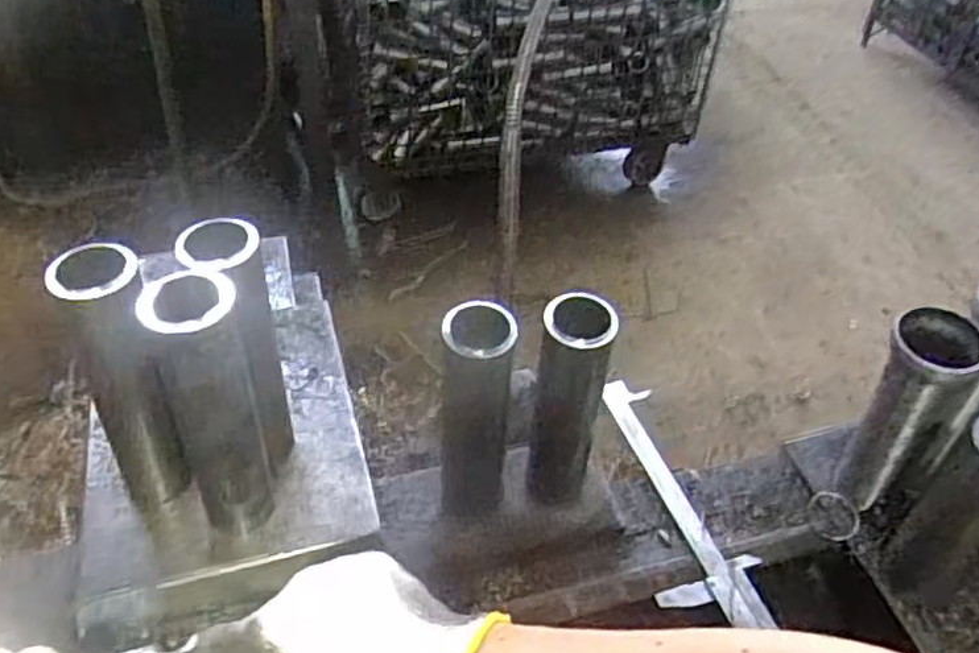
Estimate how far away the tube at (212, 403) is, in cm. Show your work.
Endpoints: (179, 271), (231, 536)
Physical size ≈ 15.8 cm
Apparent size = √((231 − 179)² + (536 − 271)²) = 270 px
Focal length ≈ 810 px
Depth = focal length × physical size ÷ apparent size = 810 × 15.8 ÷ 270 = 47.4 cm
